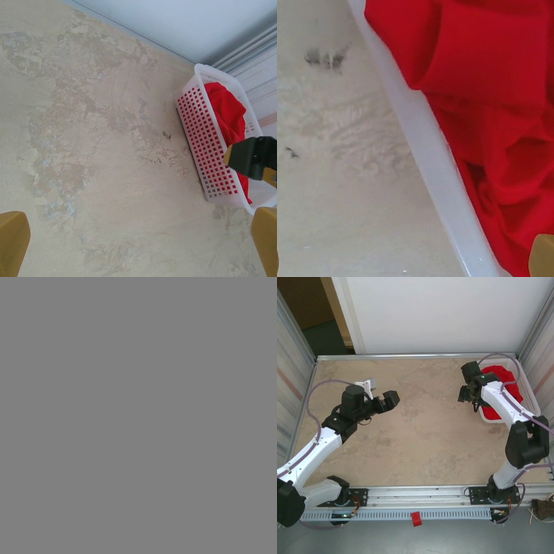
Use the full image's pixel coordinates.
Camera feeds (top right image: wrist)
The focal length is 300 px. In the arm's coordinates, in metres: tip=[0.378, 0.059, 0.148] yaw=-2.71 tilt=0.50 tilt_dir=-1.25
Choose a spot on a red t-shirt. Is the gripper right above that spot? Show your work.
Red t-shirt: pixel (523, 76)
Where the gripper would land: (394, 191)
Offset right in the picture ≈ 0.050 m
Offset up in the picture ≈ 0.061 m
Picture right, in the arm's axes = (cos(yaw), sin(yaw)) = (cos(-2.71), sin(-2.71)) = (-0.908, -0.418)
Picture up, in the arm's axes = (-sin(yaw), cos(yaw)) = (0.418, -0.908)
Move = offset right × picture right + offset up × picture up = 0.050 × (-0.908, -0.418) + 0.061 × (0.418, -0.908) = (-0.020, -0.076) m
Goal = tip + move = (0.378, 0.059) + (-0.020, -0.076) = (0.358, -0.017) m
Distance to move = √((-0.020)² + (-0.076)²) = 0.079 m
Lined up (within 0.02 m)? 0.079 ≥ 0.02, so no
